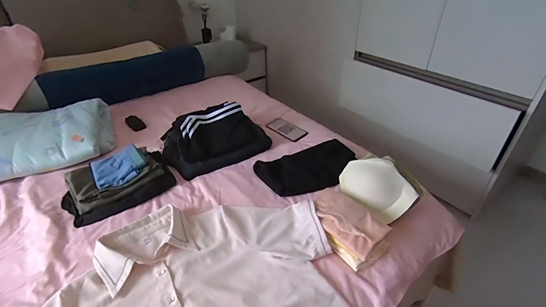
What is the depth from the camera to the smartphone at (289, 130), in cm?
115.3
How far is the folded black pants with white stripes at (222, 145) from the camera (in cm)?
102.0
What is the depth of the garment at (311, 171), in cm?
92.1
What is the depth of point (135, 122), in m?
1.224
